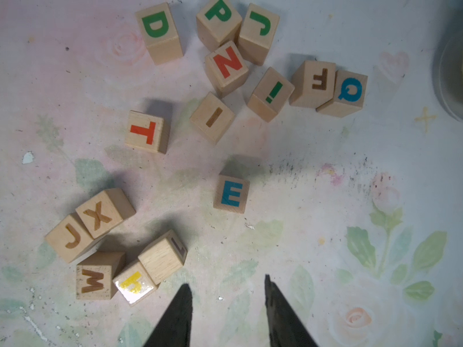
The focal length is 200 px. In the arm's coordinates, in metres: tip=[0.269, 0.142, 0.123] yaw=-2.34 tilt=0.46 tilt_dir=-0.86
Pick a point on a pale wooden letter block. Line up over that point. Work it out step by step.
Pale wooden letter block: pixel (108, 208)
Where the gripper would land: (222, 227)
Error right in the image ≈ -0.100 m
Error up in the image ≈ 0.024 m
Image right, in the arm's axes = (cos(yaw), sin(yaw)) = (cos(-2.34), sin(-2.34)) = (-0.696, -0.718)
Image up, in the arm's axes = (-sin(yaw), cos(yaw)) = (0.718, -0.696)
Move = error right * image right + error up * image up = -0.100 * (-0.696, -0.718) + 0.024 * (0.718, -0.696) = (0.087, 0.055) m
Goal = tip + move = (0.269, 0.142) + (0.087, 0.055) = (0.356, 0.197) m
Length of the move = sqrt(0.087^2 + 0.055^2) = 0.103 m
Lined up before moving (within 0.02 m)? 0.103 >= 0.02, so no
